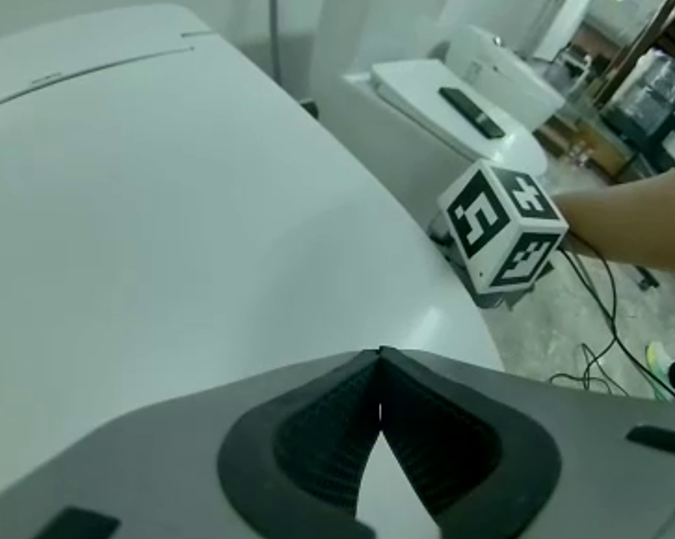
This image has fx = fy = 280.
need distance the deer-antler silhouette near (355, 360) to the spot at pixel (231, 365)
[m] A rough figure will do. The camera can't see the deer-antler silhouette from here.
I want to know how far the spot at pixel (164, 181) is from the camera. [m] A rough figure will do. approx. 0.18 m
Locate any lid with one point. (138, 216)
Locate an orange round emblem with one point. This image doesn't seem to have an orange round emblem in it.
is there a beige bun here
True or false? false
